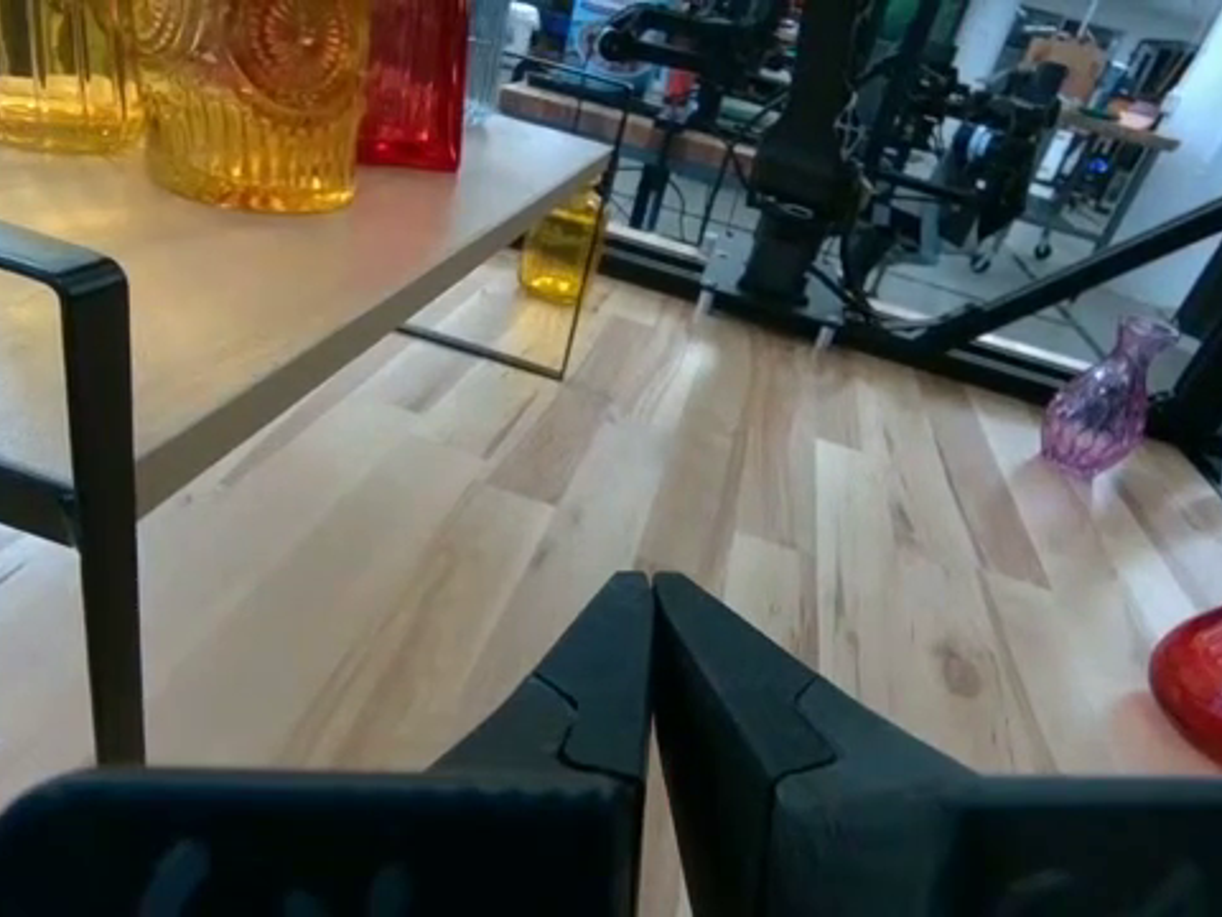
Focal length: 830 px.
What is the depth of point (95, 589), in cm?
12.5
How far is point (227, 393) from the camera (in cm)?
15.2
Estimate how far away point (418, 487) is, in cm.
39.6
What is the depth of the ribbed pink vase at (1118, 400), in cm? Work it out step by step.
Real span ≈ 5.1 cm
Edge pixels: (1086, 373), (1144, 423)
Span in pixels = √((1144 - 1086)² + (423 - 373)²) = 77 px
Distance = focal length · real span / span in pixels = 830 · 5.1 / 77 = 55.0 cm
